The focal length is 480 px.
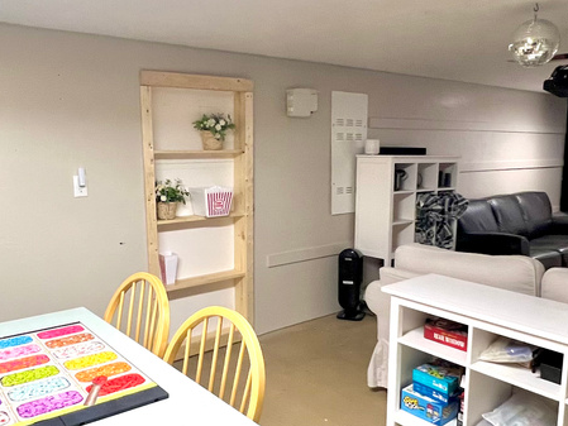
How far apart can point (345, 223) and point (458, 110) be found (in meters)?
2.10

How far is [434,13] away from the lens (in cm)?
255

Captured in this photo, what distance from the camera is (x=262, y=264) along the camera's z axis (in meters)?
3.72

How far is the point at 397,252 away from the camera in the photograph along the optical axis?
9.58ft

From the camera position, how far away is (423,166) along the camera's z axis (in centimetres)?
450

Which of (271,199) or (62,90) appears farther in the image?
(271,199)

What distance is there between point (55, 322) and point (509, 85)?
5513mm

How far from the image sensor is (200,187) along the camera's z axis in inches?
134

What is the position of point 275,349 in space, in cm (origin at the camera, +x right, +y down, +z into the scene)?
(-8, 102, 352)

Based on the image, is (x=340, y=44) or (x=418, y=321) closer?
(x=418, y=321)

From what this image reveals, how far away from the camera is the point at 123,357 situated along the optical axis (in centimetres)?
166

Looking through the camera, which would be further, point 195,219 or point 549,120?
point 549,120

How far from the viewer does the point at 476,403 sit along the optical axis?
215 centimetres

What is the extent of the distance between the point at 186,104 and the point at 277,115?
2.46 feet

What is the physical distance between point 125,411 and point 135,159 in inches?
76.2

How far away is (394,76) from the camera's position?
15.1 ft

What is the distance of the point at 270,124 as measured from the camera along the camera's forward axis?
144 inches

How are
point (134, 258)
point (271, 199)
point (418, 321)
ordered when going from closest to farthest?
point (418, 321), point (134, 258), point (271, 199)

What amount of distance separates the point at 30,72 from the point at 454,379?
2700 millimetres

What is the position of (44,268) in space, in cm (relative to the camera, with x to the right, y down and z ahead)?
(-138, 33, 270)

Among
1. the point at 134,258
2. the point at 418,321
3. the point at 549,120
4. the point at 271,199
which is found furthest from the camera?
the point at 549,120

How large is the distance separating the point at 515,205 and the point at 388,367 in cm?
362

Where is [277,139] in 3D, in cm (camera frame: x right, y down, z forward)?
(-6, -56, 371)
